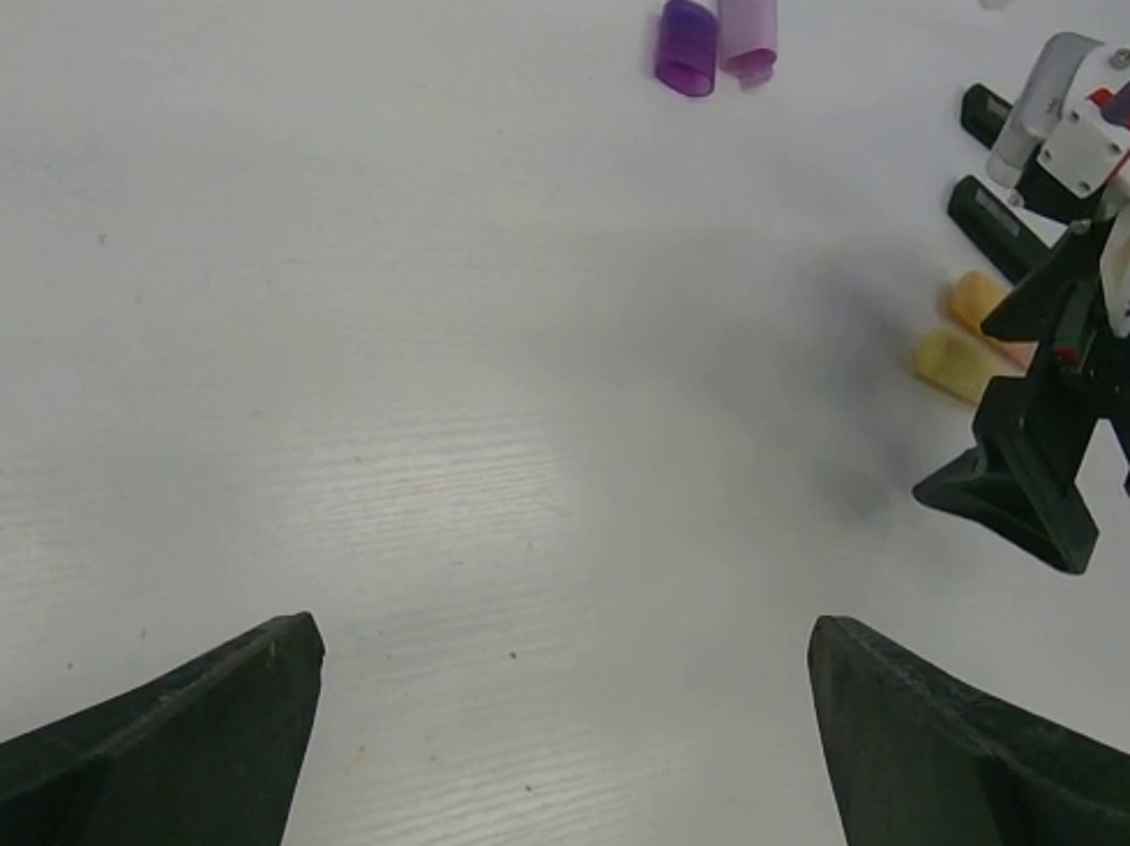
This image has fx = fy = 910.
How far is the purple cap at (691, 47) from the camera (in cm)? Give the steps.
Actual span ≈ 2.4 cm
Edge pixels: (658, 45), (716, 49)
Span in the image = √((716 - 658)² + (49 - 45)²) = 58 px
Depth = focal length × actual span / span in the image = 910 × 2.4 / 58 = 37.7 cm
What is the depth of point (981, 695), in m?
0.104
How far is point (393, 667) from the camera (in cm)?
28.3
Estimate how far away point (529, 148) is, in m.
0.328
